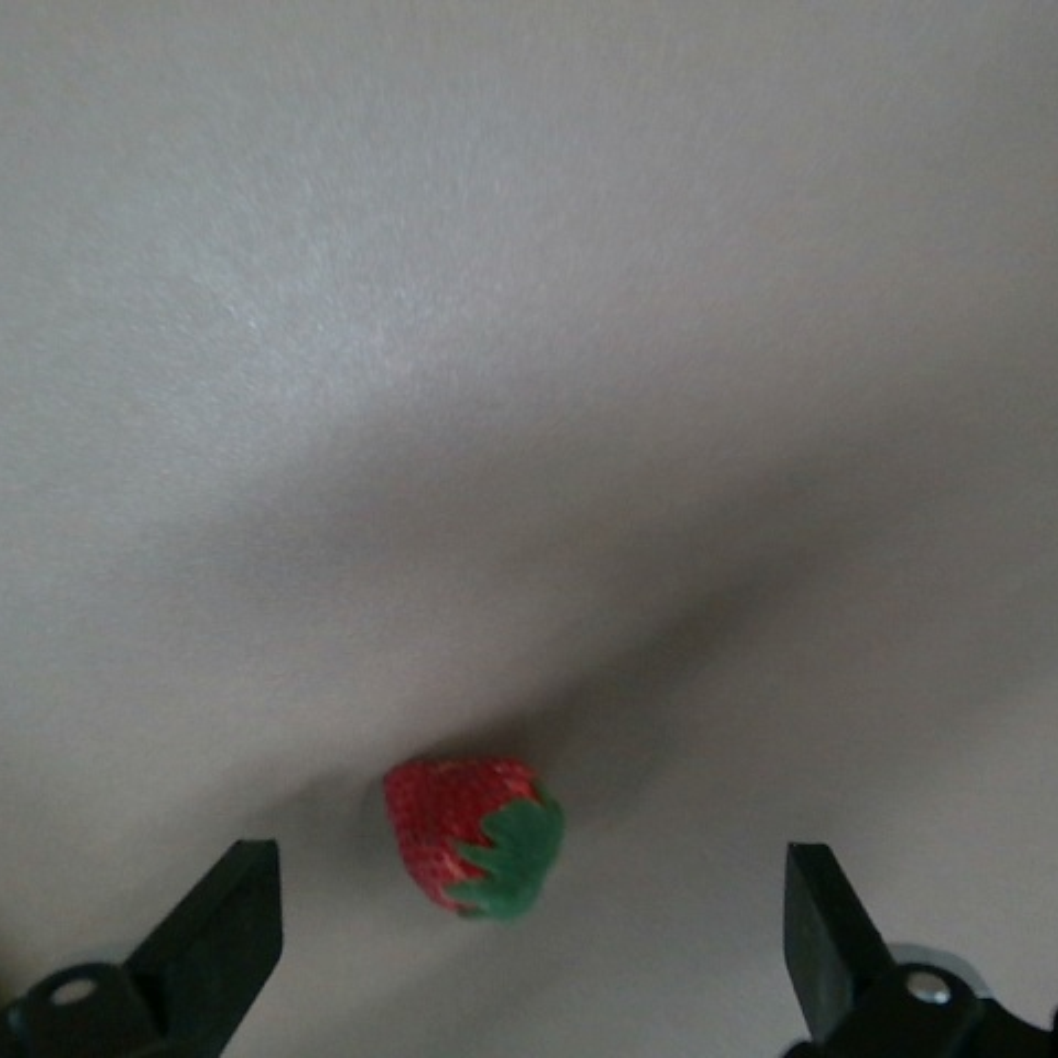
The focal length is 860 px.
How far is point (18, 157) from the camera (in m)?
0.153
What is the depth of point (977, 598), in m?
0.194
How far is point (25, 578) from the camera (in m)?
0.164
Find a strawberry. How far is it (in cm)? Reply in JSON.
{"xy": [477, 825], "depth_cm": 16.4}
